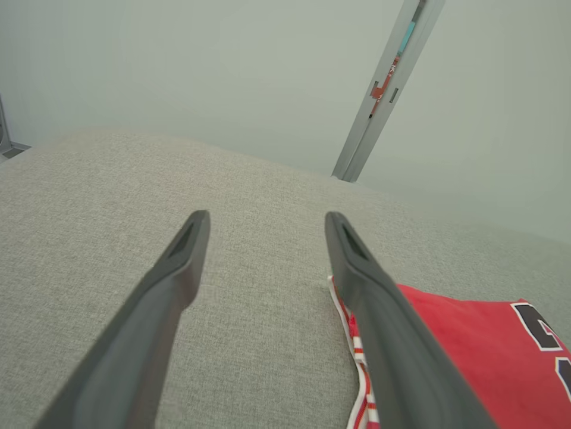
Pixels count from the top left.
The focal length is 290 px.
**Give me the depth of point (297, 341).**
I'd estimate 23.0 centimeters.

**Would you say point (301, 215) is behind point (175, 108), depth-wise, from the camera's view? Yes or no?**
no

**Range to point (520, 136)?**
Approximately 75.7 centimeters.

**distance camera point (504, 19)**
Depth: 61.7 centimeters.

**Is point (335, 98) less than 50 centimeters from the camera? Yes or no?**
no

**Estimate how far point (335, 98) lies from point (504, 19) in the physical scene.**
Somewhere around 37.9 centimeters.

